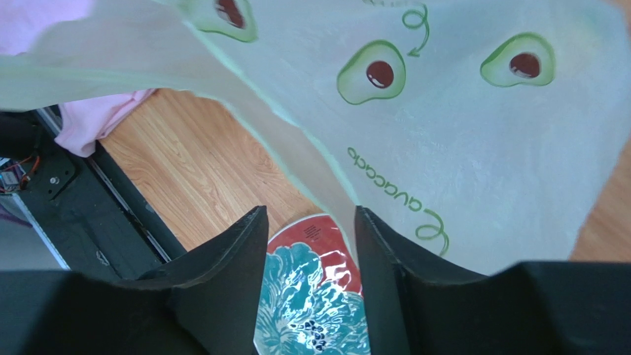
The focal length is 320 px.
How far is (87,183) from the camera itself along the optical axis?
46.4cm

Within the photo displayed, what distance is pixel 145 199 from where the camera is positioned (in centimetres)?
45.2

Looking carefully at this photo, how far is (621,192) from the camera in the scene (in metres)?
0.331

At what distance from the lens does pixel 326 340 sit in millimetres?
375

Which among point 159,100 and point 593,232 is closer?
point 593,232

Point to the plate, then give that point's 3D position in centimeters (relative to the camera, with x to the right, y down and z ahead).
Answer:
[315,296], at (0.5, 14.3, 38.1)

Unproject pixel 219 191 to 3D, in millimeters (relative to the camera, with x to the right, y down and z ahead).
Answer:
(-122, 20, 424)

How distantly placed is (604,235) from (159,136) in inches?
21.60

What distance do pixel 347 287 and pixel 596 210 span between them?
28.1 centimetres

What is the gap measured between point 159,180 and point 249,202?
138 mm

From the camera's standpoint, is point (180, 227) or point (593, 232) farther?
point (180, 227)

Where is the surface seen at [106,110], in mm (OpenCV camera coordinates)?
(-293, -95, 449)

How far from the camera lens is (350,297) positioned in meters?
0.373

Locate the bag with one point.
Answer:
(481, 148)

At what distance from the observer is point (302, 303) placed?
0.383 metres

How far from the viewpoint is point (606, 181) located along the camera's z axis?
32.5 centimetres

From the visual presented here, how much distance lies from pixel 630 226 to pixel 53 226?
28.75 inches

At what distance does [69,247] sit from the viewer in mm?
462

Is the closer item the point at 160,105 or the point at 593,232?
the point at 593,232
